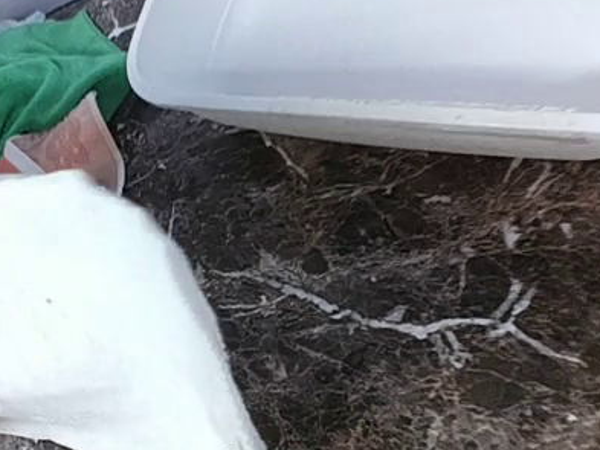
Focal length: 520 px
Which sits further from the lens, the point at (x=574, y=435) or the point at (x=425, y=174)?
The point at (x=425, y=174).
i need the depth for the basin seen at (x=400, y=72)
About 12.7 inches.
Taking depth into account, what's the distance between the point at (x=391, y=260) and the point at (x=159, y=38)?
About 8.6 inches.
Which is nearer in depth, the point at (x=208, y=127) or the point at (x=391, y=260)?
The point at (x=391, y=260).
From the camera, how far is the point at (x=159, y=38)?
About 13.5 inches.
Depth reading at the point at (x=593, y=261)?
About 9.5 inches.
I want to know how far the point at (x=300, y=443) is from the camera.
About 10.9 inches.
Judging from the image, how far is the basin seen at (x=400, y=72) from the point at (x=593, y=261)?
About 6.5 inches.
